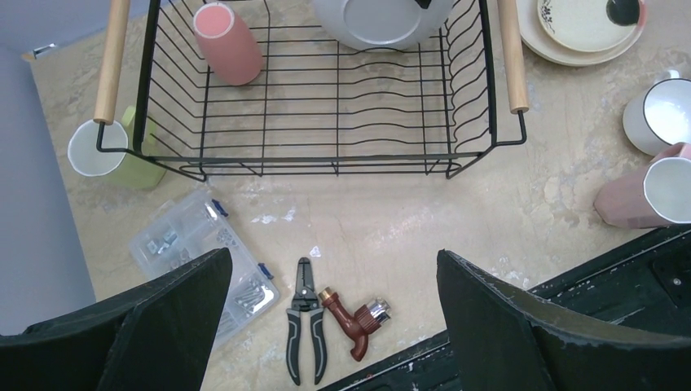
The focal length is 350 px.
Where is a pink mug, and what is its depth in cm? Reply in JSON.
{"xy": [226, 41], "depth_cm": 47.9}
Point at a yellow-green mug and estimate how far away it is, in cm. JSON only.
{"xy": [128, 171], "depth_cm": 48.2}
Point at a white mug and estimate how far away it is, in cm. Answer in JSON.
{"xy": [658, 110], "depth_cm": 50.2}
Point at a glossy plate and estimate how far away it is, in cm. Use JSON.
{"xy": [543, 45], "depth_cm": 55.6}
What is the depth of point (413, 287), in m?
0.52
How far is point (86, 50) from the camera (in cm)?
62.5
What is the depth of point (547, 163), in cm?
54.5
